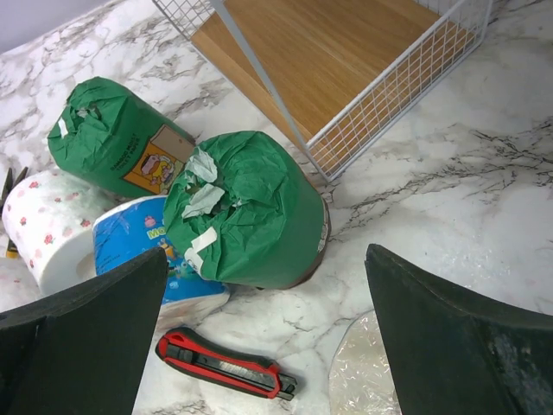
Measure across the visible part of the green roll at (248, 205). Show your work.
True size ≈ 11.2 cm
Opposite edges: (236, 283), (260, 132)
Size in pixels = √((260 − 236)² + (283 − 132)²) = 153 px
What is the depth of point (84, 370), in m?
0.09
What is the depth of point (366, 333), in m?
0.20
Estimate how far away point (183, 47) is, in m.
0.48
